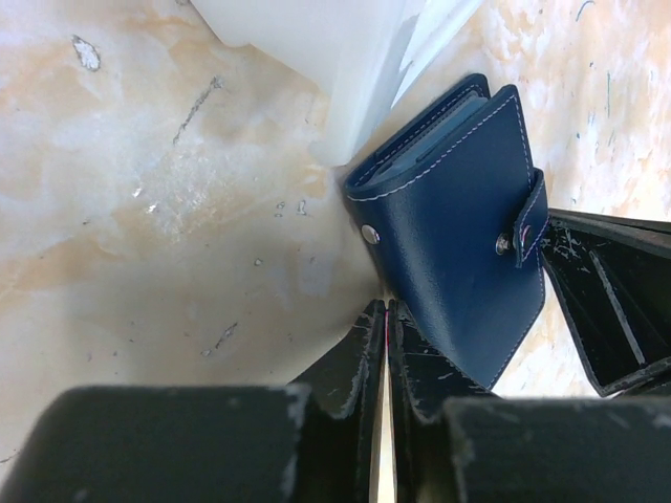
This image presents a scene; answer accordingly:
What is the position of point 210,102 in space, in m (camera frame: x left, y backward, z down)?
(0.028, -0.106, -0.034)

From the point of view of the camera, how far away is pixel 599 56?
0.217m

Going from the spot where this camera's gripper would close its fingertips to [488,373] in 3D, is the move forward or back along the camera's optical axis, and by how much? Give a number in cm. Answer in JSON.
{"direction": "forward", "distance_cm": 2.8}

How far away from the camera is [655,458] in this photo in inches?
1.11

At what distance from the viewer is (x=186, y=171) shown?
0.106 m

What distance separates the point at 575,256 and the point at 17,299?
178 mm

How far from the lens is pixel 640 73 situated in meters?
0.253

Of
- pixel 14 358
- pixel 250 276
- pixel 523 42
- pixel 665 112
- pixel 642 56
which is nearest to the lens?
pixel 14 358

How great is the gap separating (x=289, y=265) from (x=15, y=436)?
6.8 cm

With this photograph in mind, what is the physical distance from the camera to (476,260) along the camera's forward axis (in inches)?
6.01

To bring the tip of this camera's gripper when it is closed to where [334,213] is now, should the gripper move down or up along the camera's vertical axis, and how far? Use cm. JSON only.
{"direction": "up", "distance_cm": 3.1}

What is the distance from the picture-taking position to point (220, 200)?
0.112 metres

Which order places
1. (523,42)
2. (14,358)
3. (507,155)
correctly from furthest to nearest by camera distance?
(523,42) → (507,155) → (14,358)

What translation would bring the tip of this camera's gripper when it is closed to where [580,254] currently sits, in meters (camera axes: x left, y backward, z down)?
(-0.083, -0.025, -0.018)

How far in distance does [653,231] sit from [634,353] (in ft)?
0.150

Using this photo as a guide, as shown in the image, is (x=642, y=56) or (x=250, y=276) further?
(x=642, y=56)

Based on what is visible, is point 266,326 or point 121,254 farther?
point 266,326

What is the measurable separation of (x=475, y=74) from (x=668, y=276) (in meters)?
0.096

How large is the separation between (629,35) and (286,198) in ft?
0.770

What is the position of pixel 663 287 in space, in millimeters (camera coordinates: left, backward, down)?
(-113, -144, 13)

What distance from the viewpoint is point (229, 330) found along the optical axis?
121mm

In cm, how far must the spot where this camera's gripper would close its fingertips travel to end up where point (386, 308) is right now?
0.2

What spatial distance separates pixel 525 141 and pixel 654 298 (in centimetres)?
7.2

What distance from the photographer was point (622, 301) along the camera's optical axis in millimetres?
157

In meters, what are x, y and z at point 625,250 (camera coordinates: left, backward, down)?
(-0.106, -0.155, 0.000)

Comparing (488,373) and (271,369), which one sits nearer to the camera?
(271,369)

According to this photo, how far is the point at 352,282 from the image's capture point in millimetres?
144
